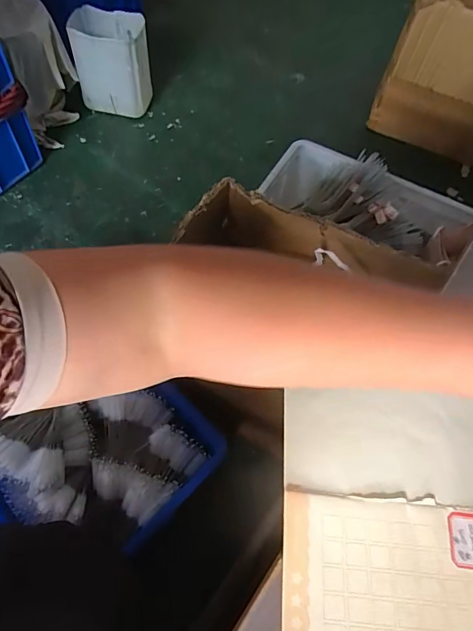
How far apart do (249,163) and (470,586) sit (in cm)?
139.0

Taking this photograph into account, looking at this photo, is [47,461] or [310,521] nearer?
[310,521]

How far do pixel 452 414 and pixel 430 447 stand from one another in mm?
35

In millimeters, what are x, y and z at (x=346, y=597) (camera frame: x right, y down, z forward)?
(75, 197, 283)

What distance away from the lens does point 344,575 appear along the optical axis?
0.951ft

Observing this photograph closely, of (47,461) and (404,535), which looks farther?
(47,461)

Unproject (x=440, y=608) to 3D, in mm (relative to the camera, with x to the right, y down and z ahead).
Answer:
(139, 203, 287)

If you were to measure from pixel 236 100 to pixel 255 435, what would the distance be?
1.25 m

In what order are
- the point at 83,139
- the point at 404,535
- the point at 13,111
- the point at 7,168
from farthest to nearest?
the point at 83,139, the point at 7,168, the point at 13,111, the point at 404,535

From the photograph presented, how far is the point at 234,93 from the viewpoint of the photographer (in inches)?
62.21

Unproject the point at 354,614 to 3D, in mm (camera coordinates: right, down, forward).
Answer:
(79, 206, 279)

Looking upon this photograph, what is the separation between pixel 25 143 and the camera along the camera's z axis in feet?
4.02

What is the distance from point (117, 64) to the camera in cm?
128.9

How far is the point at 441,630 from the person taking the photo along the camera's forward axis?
11.07 inches

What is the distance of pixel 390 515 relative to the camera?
0.31m

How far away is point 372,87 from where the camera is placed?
1445 millimetres

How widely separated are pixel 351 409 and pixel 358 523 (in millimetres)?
87

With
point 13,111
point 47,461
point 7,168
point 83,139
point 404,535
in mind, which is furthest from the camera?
point 83,139

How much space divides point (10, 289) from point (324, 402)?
0.26 meters

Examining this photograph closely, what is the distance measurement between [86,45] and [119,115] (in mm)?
242

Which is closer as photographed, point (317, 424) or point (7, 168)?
point (317, 424)

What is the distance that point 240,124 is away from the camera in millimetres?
1464

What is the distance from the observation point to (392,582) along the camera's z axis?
292 millimetres
